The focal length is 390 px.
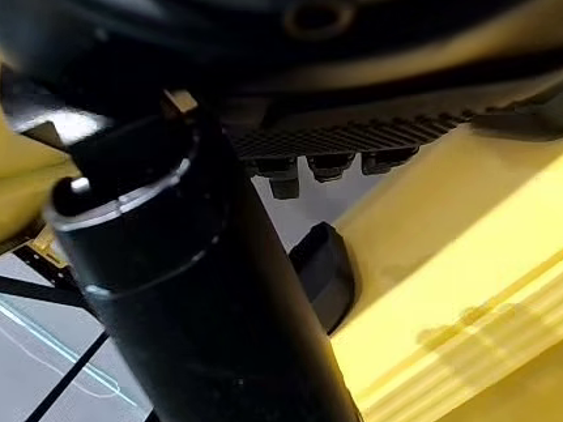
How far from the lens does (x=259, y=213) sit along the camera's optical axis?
2.47 inches

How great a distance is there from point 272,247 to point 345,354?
298 millimetres

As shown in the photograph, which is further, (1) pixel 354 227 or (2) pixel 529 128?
(1) pixel 354 227

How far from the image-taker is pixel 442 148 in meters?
0.52

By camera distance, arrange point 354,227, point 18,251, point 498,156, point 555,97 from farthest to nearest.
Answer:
point 18,251 > point 354,227 > point 498,156 > point 555,97

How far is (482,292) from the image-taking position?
10.38 inches

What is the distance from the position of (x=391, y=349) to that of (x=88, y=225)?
0.919 feet

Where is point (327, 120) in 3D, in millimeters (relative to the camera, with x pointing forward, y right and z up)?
(67, 8, 15)

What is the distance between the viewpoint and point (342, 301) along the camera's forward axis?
377 millimetres

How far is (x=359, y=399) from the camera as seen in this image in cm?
27.5

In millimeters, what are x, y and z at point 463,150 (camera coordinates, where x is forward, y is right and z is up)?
(462, 208, 68)

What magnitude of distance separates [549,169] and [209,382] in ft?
1.11

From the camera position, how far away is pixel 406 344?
0.28 meters

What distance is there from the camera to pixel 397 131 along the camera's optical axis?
0.08 metres

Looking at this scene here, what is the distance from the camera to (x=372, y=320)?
33.9 centimetres

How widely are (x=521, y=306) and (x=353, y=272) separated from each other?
19.0cm

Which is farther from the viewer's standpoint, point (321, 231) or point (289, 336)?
point (321, 231)

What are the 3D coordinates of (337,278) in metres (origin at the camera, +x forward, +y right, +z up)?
(0.383, 0.055, -0.067)

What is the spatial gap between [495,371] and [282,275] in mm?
249

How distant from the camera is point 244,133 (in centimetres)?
7.1

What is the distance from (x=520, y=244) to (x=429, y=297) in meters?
0.07

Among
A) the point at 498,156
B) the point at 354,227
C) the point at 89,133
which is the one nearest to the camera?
the point at 89,133

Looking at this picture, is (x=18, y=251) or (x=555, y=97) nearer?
(x=555, y=97)
